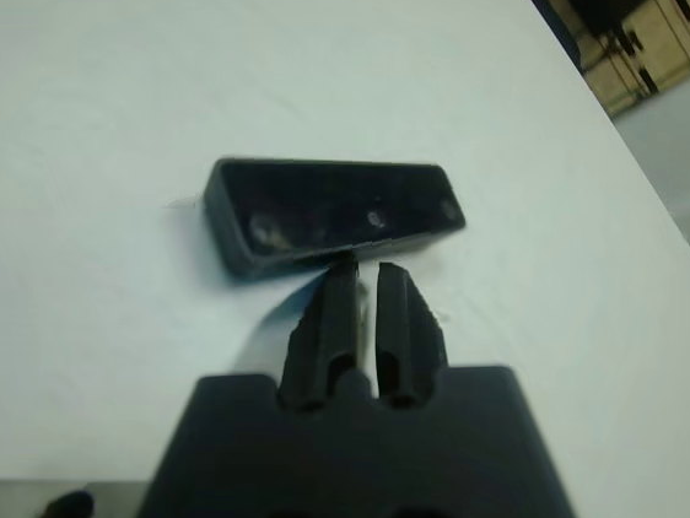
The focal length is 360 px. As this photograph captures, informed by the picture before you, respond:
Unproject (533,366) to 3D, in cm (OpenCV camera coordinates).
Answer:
(8.5, 4.8, 15.6)

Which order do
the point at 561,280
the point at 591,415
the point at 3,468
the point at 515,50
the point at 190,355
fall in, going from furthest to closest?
the point at 515,50
the point at 561,280
the point at 591,415
the point at 190,355
the point at 3,468

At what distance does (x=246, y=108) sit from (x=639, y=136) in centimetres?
260.1

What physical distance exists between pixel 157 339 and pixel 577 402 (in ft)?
0.601

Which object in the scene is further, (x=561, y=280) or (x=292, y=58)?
(x=561, y=280)

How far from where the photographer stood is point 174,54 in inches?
4.43

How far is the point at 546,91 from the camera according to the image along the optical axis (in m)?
0.302

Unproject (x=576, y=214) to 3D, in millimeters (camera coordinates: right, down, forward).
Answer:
(160, -31, 247)

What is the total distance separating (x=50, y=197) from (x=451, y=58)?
212 millimetres

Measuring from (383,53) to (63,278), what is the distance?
0.161 m

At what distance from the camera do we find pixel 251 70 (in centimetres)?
12.7

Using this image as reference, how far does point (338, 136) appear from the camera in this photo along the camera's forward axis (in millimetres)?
139

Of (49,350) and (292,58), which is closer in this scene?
(49,350)

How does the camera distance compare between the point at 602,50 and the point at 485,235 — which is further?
the point at 602,50

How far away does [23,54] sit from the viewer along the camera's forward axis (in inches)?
3.51

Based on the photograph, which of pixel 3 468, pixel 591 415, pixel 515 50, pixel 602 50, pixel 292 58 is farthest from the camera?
pixel 602 50

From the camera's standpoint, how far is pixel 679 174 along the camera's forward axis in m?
1.955

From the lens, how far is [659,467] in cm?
19.1

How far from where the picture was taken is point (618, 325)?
0.730ft

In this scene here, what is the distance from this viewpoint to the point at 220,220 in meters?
0.095

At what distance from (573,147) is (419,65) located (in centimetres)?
17.7

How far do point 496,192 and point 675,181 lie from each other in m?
2.556

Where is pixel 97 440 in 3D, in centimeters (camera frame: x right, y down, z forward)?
(-4.7, 3.5, 6.9)
